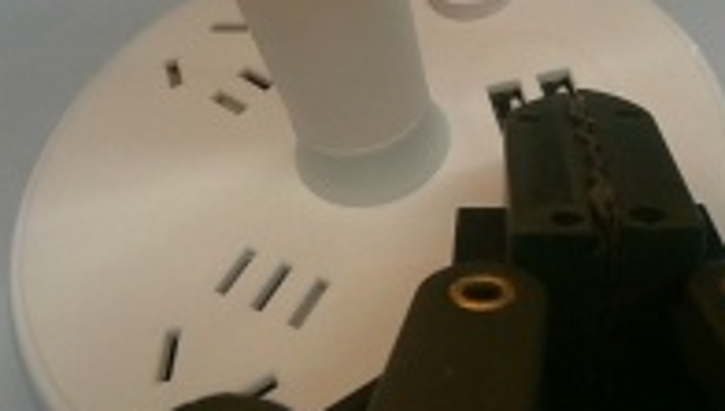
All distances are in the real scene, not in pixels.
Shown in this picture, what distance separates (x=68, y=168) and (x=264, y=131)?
3.3cm

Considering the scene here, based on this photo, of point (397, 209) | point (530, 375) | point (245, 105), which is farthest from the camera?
point (245, 105)

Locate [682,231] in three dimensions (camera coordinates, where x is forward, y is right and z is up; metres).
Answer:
(0.075, 0.031, -0.003)

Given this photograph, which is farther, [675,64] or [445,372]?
[675,64]

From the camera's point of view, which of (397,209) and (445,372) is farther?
(397,209)

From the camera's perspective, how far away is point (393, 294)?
4.45 inches

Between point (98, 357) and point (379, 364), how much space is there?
4.2 cm

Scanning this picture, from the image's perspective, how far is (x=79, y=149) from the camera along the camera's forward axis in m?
0.14

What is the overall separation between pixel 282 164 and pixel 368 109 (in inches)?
0.96

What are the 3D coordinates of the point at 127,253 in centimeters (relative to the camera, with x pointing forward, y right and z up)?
(12.9, -3.5, -0.7)

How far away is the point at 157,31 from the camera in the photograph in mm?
160

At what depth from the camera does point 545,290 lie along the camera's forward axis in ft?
0.24

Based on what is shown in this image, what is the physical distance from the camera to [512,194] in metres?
0.09

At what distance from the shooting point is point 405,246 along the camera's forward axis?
117 mm

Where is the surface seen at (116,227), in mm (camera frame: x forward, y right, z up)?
(132, -37, -3)

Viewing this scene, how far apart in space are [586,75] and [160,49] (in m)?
0.08

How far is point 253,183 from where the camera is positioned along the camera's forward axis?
13.1cm

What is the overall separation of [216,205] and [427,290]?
0.205ft

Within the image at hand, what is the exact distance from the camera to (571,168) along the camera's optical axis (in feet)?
0.29

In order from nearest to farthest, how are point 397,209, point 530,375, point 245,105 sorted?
point 530,375, point 397,209, point 245,105

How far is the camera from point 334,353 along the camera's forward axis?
110 millimetres

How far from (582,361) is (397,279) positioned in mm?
38

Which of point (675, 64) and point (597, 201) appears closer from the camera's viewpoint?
point (597, 201)
